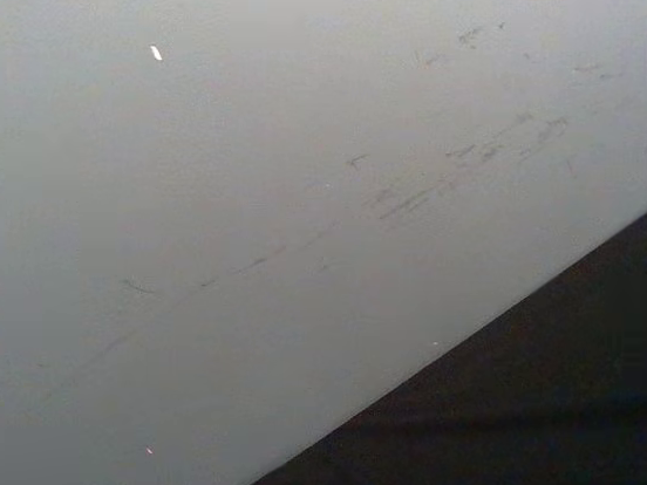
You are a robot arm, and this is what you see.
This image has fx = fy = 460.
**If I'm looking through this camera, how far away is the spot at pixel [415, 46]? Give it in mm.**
418 mm.

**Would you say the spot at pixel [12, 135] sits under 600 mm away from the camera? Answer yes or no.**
Yes.

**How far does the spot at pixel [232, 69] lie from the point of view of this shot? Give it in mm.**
360 mm.

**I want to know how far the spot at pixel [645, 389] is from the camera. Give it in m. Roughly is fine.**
0.29 m.

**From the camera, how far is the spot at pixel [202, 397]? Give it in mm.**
370 mm.

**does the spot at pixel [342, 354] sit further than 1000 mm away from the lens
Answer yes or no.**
No.

